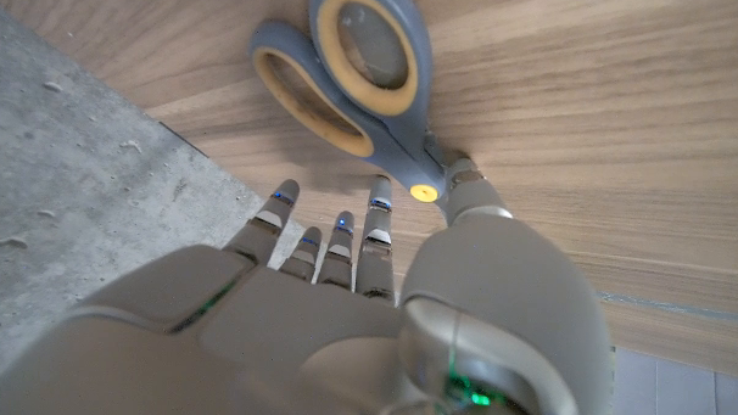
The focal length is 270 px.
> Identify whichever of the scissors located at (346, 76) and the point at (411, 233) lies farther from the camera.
The point at (411, 233) lies farther out.
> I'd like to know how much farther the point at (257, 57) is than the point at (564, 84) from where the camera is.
23 mm farther.
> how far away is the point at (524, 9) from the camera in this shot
About 83 mm from the camera.
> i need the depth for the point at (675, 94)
Looks like 87 mm.
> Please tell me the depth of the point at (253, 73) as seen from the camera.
The depth is 148 mm.
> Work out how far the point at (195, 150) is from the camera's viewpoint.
Estimated at 266 mm.
